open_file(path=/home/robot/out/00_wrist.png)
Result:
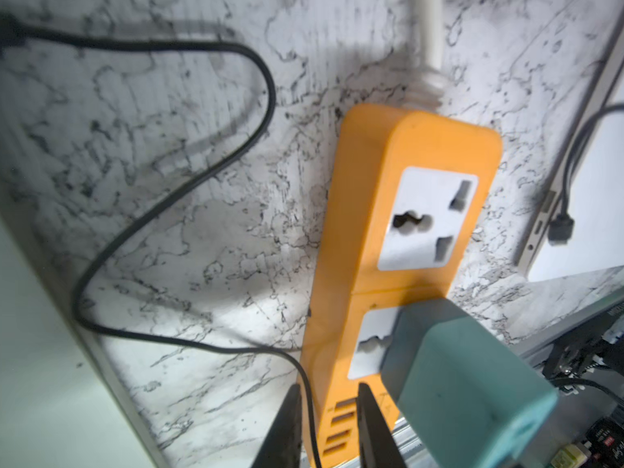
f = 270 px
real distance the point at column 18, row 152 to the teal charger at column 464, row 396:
0.130 m
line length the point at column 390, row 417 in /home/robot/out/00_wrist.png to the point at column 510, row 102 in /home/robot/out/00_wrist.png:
0.144 m
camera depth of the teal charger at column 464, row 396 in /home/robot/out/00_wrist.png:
0.078 m
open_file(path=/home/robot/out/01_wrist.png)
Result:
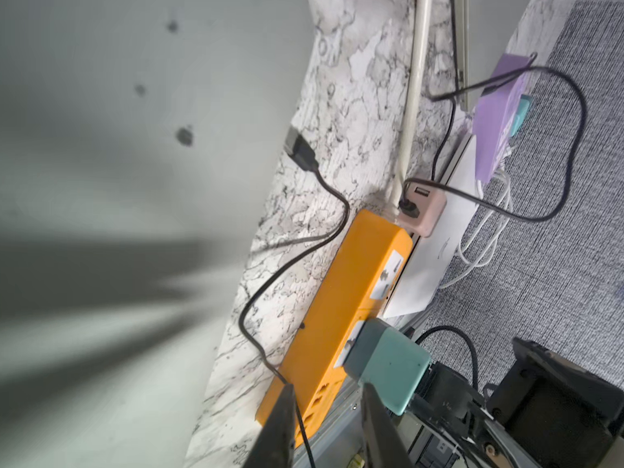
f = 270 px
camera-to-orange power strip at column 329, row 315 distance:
0.172 m
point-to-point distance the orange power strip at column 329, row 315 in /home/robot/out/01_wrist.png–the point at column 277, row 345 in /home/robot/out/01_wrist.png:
0.037 m
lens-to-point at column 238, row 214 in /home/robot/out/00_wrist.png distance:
0.094 m
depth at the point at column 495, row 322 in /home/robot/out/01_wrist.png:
0.664 m
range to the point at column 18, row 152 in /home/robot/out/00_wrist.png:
0.067 m
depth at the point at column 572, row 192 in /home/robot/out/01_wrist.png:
0.581 m
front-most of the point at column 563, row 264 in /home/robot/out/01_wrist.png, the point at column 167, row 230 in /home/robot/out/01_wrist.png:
the point at column 167, row 230 in /home/robot/out/01_wrist.png
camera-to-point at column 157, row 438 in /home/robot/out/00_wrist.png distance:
0.124 m
